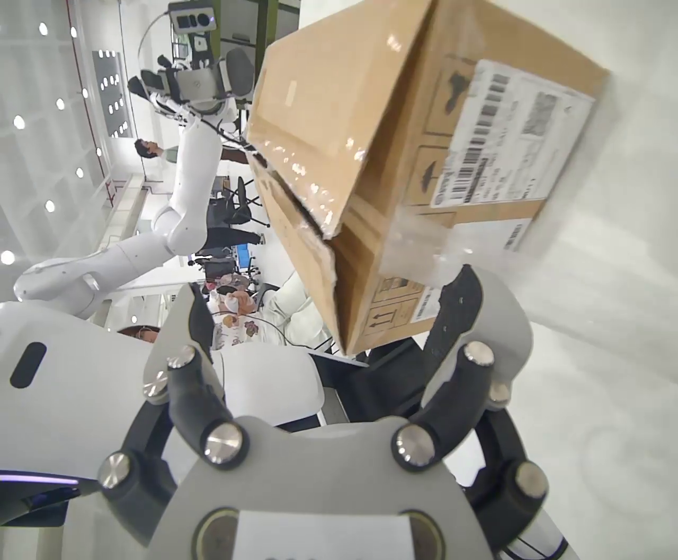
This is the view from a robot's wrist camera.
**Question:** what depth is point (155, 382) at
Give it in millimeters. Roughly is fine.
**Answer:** 78

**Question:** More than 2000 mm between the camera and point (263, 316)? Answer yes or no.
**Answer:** no

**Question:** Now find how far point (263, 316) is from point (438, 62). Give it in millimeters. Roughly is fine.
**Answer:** 1173

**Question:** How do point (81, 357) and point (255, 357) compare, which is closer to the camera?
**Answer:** point (81, 357)

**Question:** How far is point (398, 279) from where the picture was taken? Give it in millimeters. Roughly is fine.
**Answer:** 189

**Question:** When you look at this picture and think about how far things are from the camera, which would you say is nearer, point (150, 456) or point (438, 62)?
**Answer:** point (150, 456)

